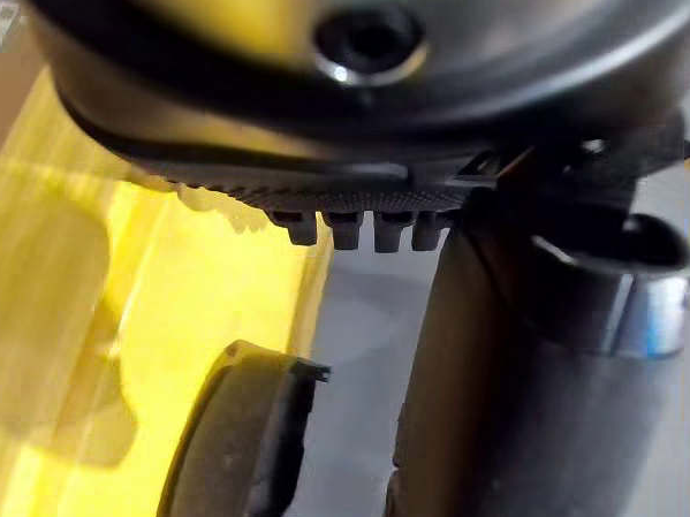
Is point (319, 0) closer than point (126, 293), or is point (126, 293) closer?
point (319, 0)

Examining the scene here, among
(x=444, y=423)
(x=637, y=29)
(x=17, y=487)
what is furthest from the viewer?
(x=17, y=487)

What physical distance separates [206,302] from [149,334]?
0.035m

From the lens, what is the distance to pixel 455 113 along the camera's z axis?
4.3 cm

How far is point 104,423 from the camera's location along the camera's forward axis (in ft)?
0.373

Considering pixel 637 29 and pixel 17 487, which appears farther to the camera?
pixel 17 487

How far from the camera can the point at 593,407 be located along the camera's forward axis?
4.5cm

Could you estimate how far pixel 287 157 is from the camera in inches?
2.02

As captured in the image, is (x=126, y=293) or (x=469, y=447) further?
(x=126, y=293)

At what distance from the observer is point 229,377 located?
184 mm

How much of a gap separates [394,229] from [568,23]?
0.075 metres

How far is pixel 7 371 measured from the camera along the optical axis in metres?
0.093

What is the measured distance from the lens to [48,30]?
0.041 m

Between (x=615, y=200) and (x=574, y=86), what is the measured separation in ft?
0.077

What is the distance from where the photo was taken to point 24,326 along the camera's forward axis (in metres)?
0.096

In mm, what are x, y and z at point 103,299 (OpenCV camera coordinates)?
(-71, 12, 106)

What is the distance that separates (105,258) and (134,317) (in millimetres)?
21

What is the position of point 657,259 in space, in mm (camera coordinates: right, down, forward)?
(43, 0, 45)

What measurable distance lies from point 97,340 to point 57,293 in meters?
0.017

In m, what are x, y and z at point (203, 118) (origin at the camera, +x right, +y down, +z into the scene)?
(-0.018, -0.018, 0.047)

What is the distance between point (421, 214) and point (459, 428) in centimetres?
6.3

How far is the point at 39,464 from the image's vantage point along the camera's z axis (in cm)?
9.7

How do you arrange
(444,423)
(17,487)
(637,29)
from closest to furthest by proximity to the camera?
(637,29) → (444,423) → (17,487)
